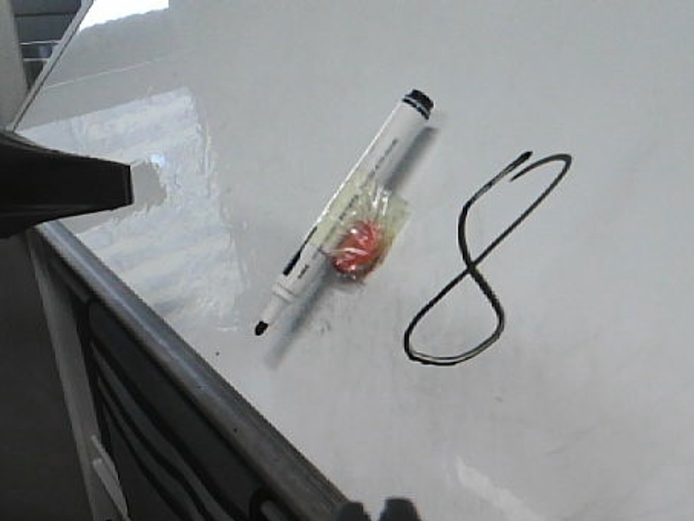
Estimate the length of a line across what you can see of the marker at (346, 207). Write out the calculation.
Physical size ~ 14.9 cm
Edge pixels: (257, 335), (425, 95)
Size in pixels = sqrt((425 - 257)**2 + (335 - 95)**2) = 293 px
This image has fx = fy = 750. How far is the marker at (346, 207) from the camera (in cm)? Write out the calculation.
Distance from the camera = focal length * physical size / size in pixels = 750 * 14.9 / 293 = 38.1 cm
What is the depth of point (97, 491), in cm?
104.6
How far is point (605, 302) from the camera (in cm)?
26.9
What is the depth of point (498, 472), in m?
0.274
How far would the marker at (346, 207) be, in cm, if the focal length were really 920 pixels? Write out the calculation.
Distance from the camera = focal length * physical size / size in pixels = 920 * 14.9 / 293 = 46.8 cm
